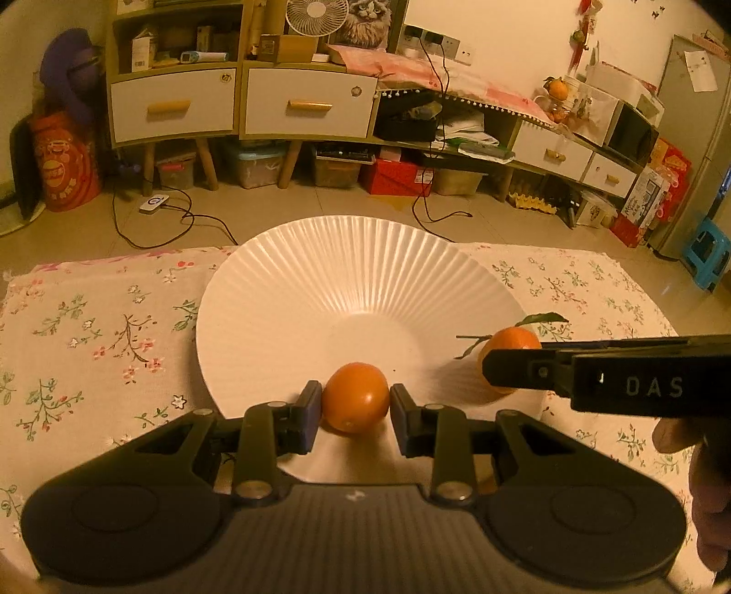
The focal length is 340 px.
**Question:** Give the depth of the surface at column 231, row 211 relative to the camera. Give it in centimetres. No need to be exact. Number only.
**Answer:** 88

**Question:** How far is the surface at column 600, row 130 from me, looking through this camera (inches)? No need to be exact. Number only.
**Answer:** 40

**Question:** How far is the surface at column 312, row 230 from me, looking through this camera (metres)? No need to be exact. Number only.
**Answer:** 0.24

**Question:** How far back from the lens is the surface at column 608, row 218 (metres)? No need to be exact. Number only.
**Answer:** 1.37

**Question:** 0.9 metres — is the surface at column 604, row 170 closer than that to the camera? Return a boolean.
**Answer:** False

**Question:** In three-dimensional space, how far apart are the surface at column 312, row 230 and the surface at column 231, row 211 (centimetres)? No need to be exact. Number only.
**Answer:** 74

